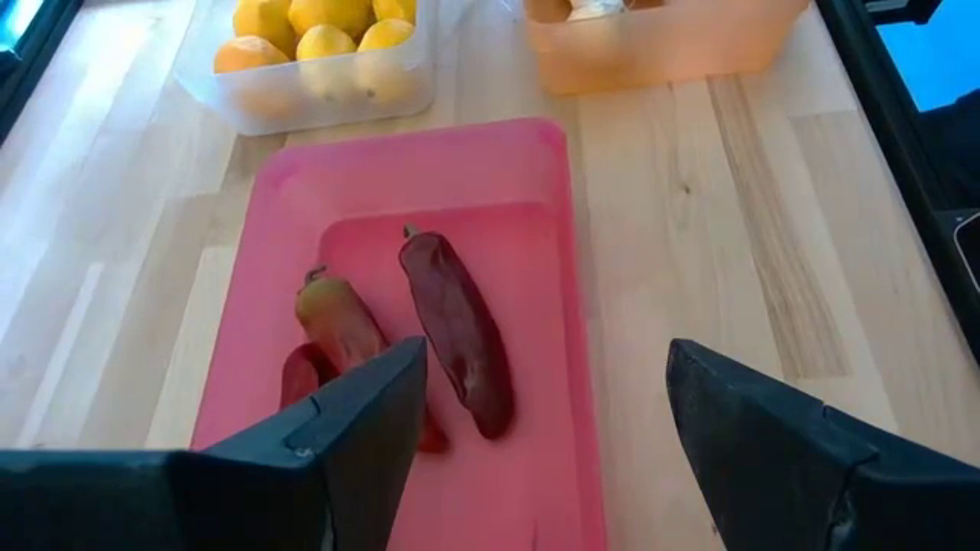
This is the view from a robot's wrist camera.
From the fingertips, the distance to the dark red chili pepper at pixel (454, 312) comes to 16.9 cm.
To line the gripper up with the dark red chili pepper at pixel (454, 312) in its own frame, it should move 3.3 cm left and 5.6 cm down.
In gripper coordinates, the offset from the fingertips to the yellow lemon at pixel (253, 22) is 21.1 cm left, 11.8 cm up and 35.8 cm forward.
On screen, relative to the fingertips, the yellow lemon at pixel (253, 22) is higher.
